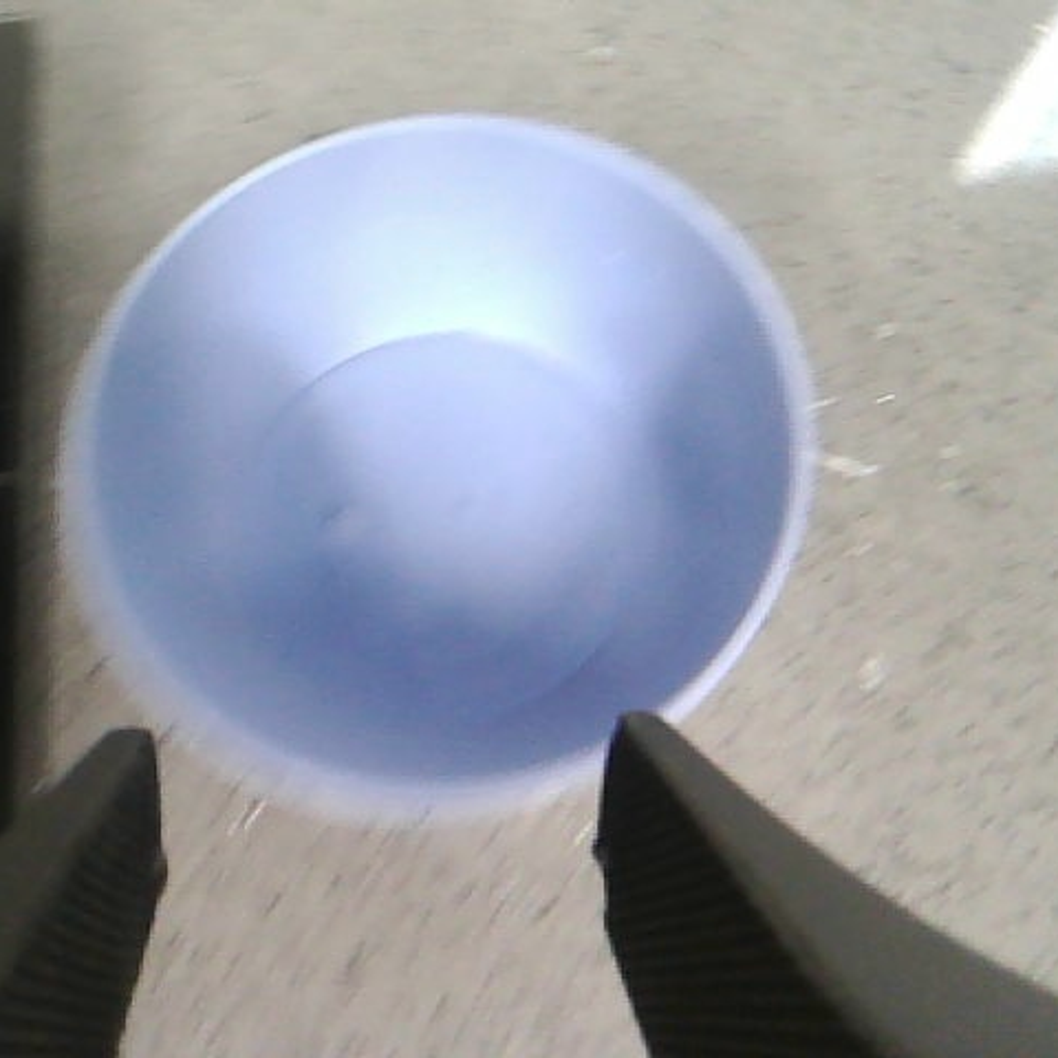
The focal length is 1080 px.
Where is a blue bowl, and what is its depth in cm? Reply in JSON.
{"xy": [435, 474], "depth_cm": 28.8}
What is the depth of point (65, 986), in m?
0.082
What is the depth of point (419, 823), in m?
0.263
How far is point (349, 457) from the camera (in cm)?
29.1
